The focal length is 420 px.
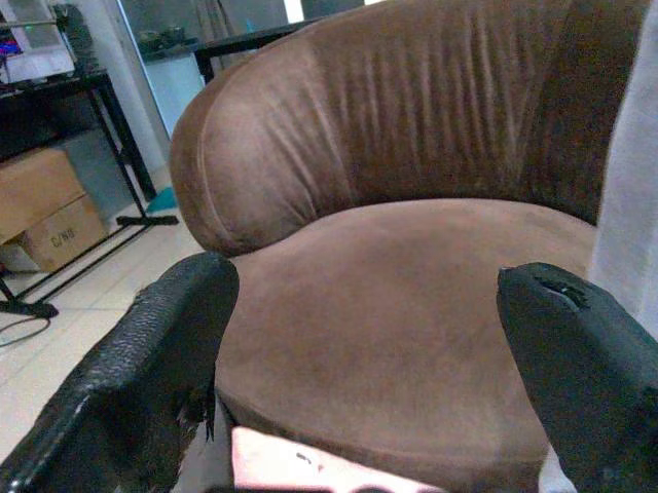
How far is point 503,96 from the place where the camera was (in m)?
0.697

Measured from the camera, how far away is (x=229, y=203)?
70.8 cm

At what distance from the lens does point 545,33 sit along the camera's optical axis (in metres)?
0.653

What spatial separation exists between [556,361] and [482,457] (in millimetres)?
362

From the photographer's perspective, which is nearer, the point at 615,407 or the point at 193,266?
the point at 615,407

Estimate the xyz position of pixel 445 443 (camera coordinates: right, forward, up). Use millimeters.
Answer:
(106, 390, -186)

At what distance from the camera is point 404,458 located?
0.403 m

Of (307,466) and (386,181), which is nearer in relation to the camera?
(307,466)

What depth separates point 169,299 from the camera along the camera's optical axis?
2.84 inches

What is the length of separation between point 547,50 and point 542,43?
0.016m

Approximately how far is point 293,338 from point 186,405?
0.441 meters

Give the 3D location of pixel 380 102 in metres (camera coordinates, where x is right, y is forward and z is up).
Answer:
(0.090, 0.774, 0.268)

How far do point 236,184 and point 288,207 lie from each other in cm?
11.3

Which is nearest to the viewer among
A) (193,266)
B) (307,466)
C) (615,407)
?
(615,407)

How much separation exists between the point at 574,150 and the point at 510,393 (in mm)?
419

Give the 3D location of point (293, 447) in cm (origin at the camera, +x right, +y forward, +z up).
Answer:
(-4.1, 43.3, -21.0)

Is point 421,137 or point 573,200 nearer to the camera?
point 573,200

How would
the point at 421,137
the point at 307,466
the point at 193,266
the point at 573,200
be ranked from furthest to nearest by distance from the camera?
the point at 421,137, the point at 573,200, the point at 307,466, the point at 193,266

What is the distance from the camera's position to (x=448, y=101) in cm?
73.8

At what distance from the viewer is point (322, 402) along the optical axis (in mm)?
444

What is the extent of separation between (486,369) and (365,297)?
169 mm

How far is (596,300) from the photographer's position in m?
0.074

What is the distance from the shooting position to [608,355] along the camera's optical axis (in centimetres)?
6.4
